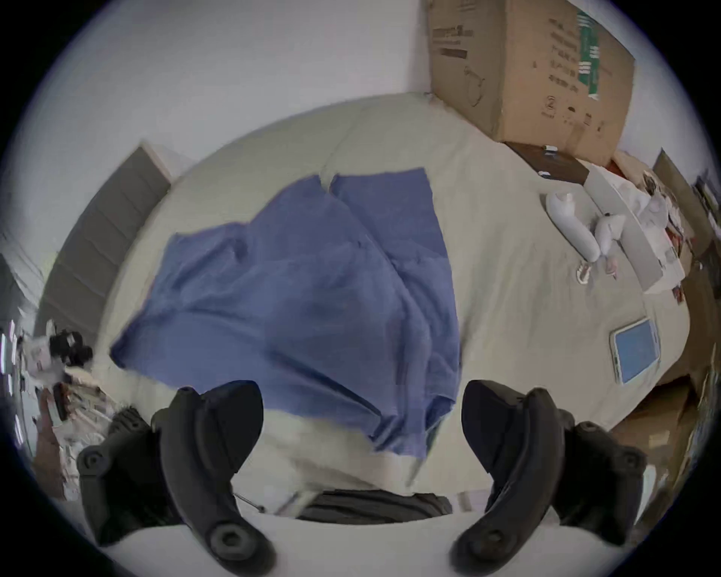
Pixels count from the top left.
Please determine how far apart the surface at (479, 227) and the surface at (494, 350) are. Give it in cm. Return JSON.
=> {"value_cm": 16.3}
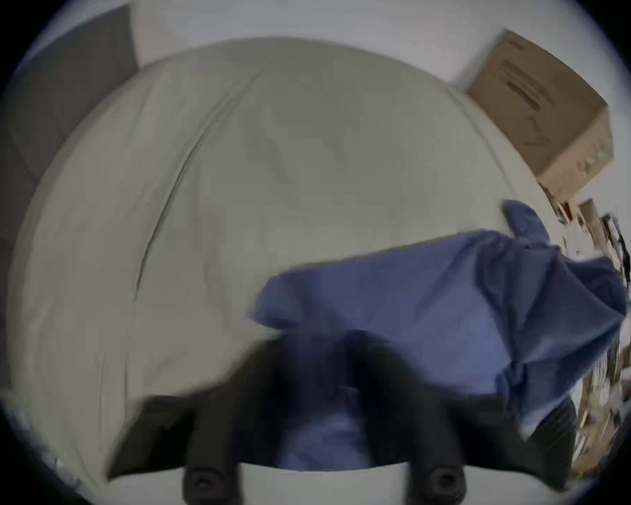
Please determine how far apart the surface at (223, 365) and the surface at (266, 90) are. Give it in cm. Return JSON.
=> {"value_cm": 32.0}
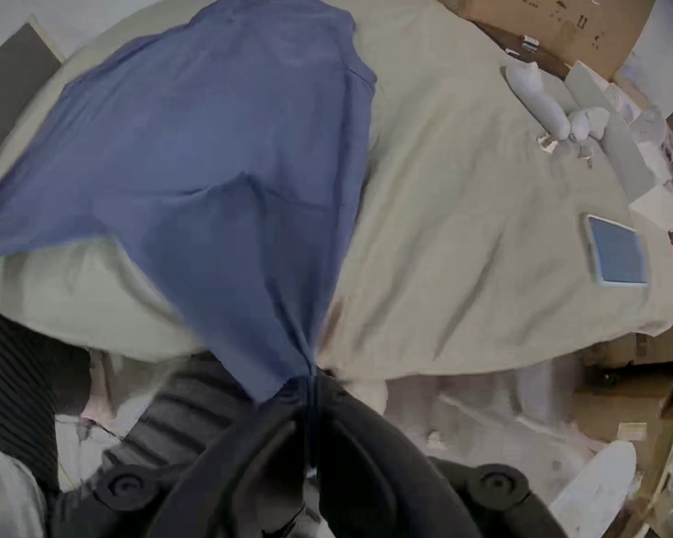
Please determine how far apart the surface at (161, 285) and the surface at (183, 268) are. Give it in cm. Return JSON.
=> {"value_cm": 2.4}
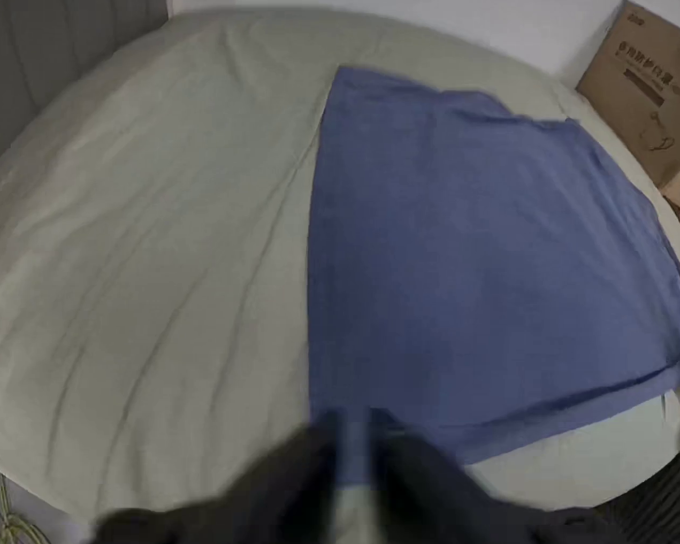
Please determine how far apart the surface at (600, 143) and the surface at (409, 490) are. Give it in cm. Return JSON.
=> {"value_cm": 84.9}
